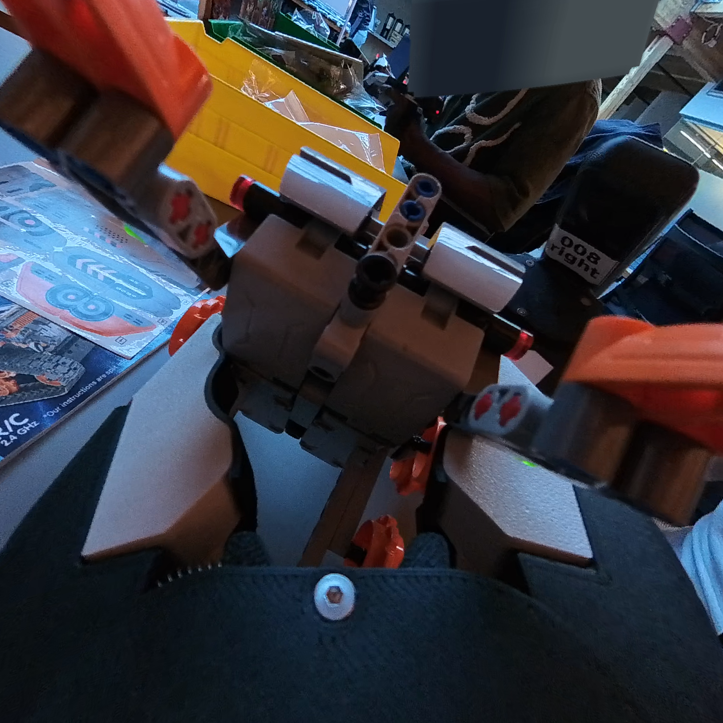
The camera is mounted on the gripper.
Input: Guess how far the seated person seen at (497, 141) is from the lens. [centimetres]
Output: About 80.6 centimetres.
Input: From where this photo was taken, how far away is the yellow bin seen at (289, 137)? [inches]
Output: 12.0 inches, roughly.
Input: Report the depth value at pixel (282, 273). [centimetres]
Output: Estimated at 7.7 centimetres.
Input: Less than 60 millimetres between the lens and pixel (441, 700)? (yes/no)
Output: Yes
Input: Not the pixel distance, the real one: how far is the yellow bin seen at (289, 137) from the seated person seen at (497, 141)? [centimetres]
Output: That's roughly 69.3 centimetres.
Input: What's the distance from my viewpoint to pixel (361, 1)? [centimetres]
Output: 293.0 centimetres from the camera.
